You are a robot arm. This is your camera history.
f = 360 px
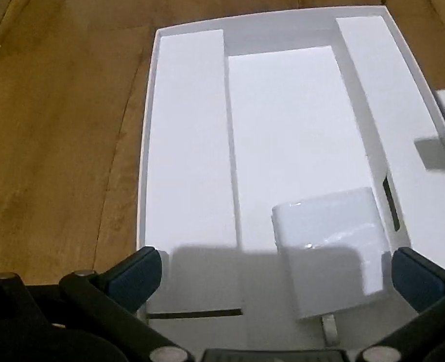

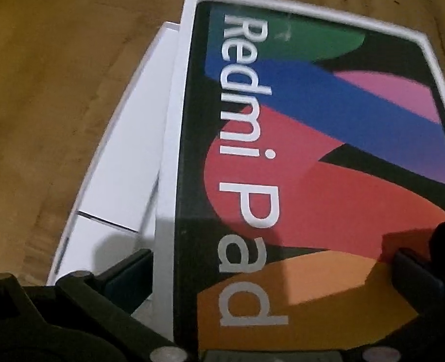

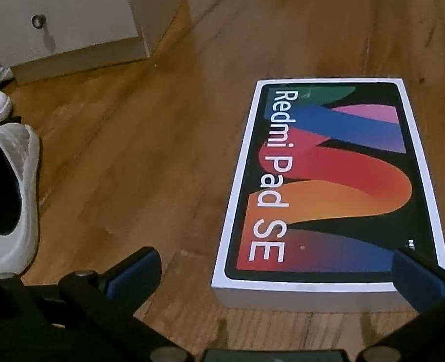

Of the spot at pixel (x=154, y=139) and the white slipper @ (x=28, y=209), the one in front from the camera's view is the white slipper @ (x=28, y=209).
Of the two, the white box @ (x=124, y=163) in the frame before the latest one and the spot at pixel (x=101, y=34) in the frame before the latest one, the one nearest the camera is the white box @ (x=124, y=163) in the frame before the latest one.
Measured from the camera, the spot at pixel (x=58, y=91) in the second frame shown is 11.8 inches away.
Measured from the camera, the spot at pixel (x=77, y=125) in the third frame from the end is 9.3 inches away.
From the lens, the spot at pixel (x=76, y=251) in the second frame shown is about 9.6 inches away.
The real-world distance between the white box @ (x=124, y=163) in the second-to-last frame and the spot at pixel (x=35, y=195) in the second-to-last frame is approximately 3.0 inches.
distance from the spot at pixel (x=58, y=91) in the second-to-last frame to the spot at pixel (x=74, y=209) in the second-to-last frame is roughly 4.5 inches
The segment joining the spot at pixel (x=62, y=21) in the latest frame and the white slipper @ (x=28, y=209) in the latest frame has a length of 13.7 inches.
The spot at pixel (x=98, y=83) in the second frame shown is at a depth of 12.2 inches.
